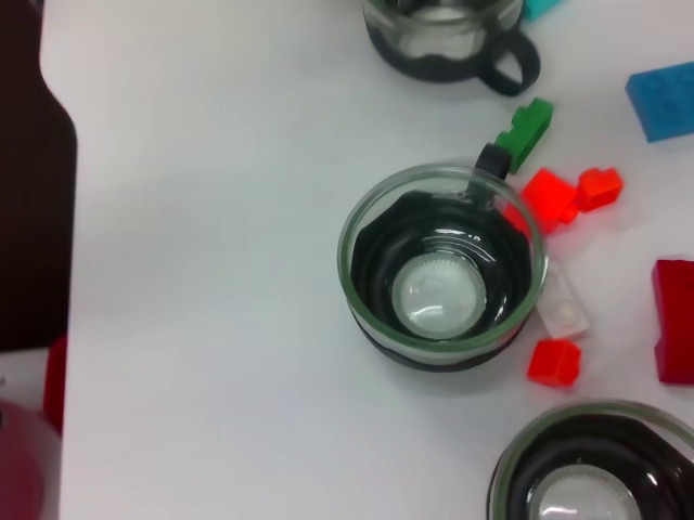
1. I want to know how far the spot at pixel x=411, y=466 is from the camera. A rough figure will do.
26 centimetres
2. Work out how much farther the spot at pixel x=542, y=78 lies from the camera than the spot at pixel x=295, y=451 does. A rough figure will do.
6 centimetres
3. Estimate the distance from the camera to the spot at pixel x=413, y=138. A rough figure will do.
32 centimetres
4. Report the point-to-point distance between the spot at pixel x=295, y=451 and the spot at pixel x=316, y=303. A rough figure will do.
6 centimetres
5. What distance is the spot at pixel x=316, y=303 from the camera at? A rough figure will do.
29 centimetres
